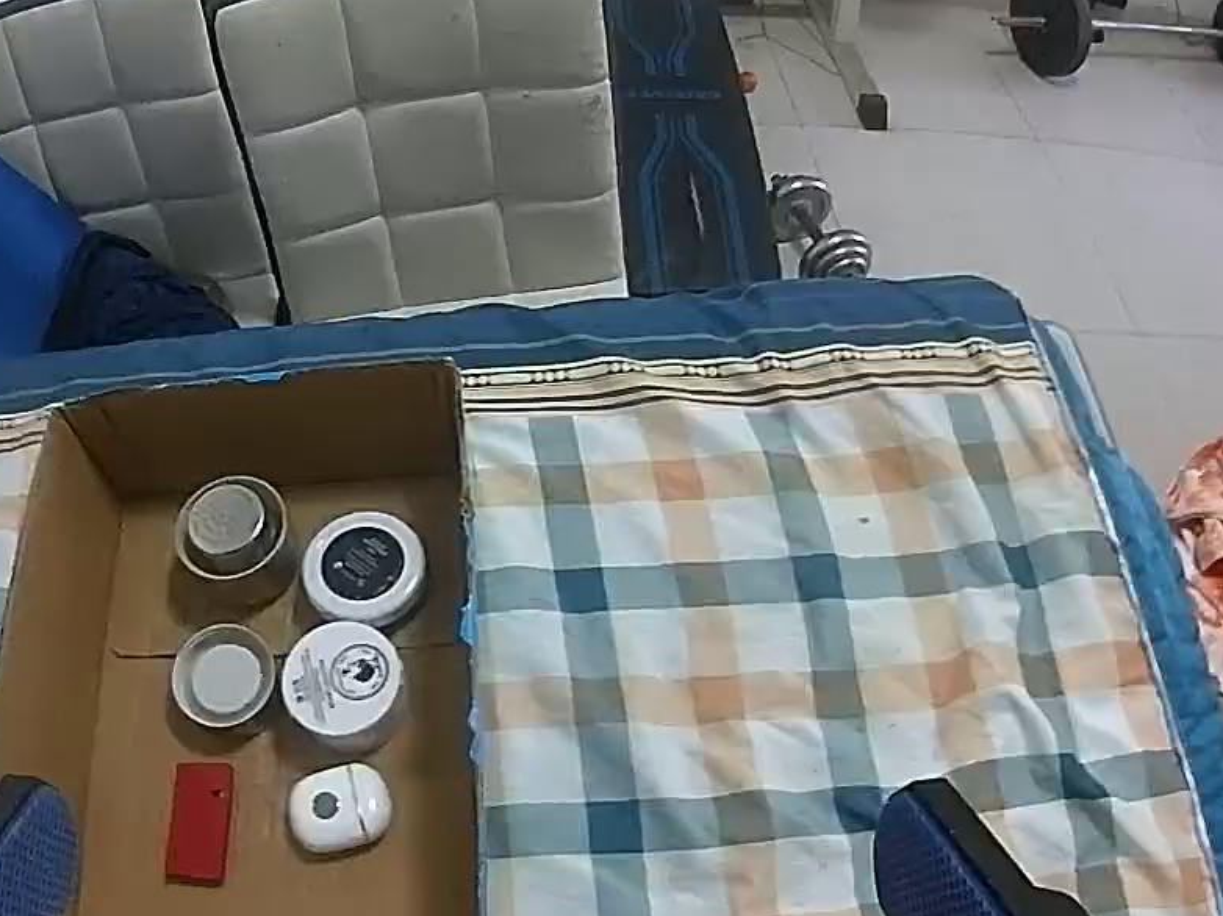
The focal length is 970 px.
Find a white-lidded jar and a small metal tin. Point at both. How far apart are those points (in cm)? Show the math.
White-lidded jar: at (341, 677), depth: about 52.4 cm
Small metal tin: at (222, 677), depth: about 55.0 cm
Gap across the image: about 7.5 cm
Depth gap = 55.0 - 52.4 = 2.6 cm
Total distance = sqrt(gap across the image^2 + depth gap^2) = sqrt(7.5^2 + 2.6^2) = 7.9 cm
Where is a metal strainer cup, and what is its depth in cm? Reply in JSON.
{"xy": [230, 530], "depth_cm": 55.6}
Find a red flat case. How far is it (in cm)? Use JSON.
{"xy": [200, 821], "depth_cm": 51.4}
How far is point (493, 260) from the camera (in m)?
1.089
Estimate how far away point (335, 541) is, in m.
0.578
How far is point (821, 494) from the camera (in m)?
0.590
